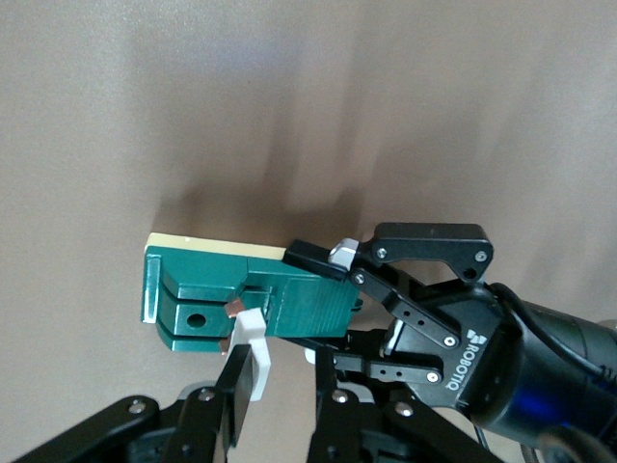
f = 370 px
Q: how far apart the spot at (585, 422) and the spot at (232, 294)
Answer in centimetres. A rough figure will do.
A: approx. 17 centimetres
Q: how far apart the spot at (174, 141) and the spot at (174, 410)
Answer in centimetres. A rough figure will do.
A: approx. 13 centimetres
Q: how far apart the spot at (184, 102) and the spot at (561, 38)
Answer in centimetres. A rough figure will do.
A: approx. 21 centimetres
Q: Depth check: is the spot at (174, 410) in front of the spot at (585, 422) from the camera's point of view? Answer yes or no.
A: yes
Q: Which of the two, the spot at (561, 38) or the spot at (232, 294), is further from the camera?
A: the spot at (561, 38)
Q: How far away from the viewer does the spot at (174, 141) sit, in centimetres? A rough figure will do.
A: approx. 19 centimetres
Q: How far from the camera would you say the spot at (440, 357) is, in centimetres? A rough figure will do.
A: approx. 20 centimetres
